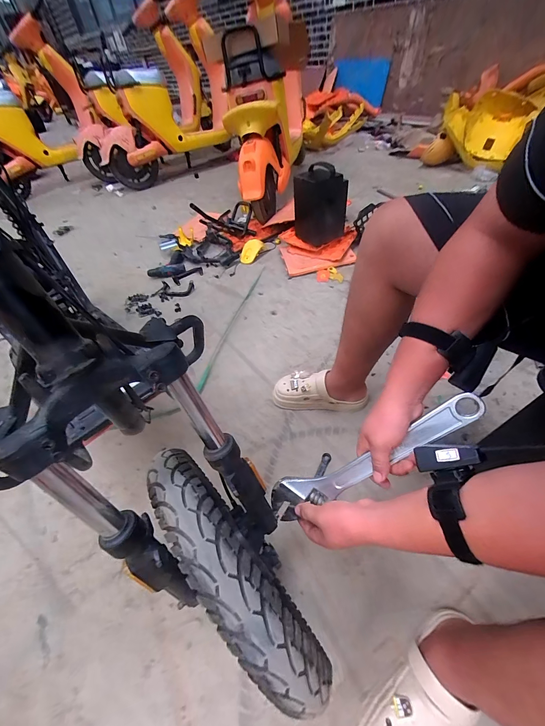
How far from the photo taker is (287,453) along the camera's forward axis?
2.541 feet

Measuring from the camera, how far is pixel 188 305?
49.90 inches

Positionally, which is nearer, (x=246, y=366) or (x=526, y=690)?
(x=526, y=690)

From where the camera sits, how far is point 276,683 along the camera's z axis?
0.277m

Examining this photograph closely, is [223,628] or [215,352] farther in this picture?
[215,352]

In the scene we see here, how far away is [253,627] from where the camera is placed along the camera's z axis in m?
0.276

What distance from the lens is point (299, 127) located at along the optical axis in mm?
1993

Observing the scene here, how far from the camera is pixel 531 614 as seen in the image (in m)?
0.507

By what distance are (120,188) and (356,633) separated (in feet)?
9.064

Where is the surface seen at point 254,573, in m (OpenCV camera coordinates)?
(-0.018, 0.219, 0.303)

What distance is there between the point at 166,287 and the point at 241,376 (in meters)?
0.649

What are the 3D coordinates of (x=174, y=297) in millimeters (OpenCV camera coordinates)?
(-434, -292, 1297)

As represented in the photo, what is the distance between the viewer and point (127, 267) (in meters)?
1.520

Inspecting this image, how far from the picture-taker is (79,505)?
0.965ft

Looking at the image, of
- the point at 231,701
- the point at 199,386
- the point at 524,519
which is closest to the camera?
the point at 524,519

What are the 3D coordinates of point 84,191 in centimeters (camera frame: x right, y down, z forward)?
(-144.4, -131.8, 224.8)

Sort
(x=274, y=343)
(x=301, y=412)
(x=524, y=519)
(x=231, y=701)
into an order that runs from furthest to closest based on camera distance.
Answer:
(x=274, y=343)
(x=301, y=412)
(x=231, y=701)
(x=524, y=519)

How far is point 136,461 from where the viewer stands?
0.799 m

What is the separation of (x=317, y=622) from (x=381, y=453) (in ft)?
1.260

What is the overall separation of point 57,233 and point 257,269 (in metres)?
1.331

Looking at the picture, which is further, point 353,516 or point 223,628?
point 353,516

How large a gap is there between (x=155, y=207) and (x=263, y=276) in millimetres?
1092

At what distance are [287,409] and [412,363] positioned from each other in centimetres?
50.6
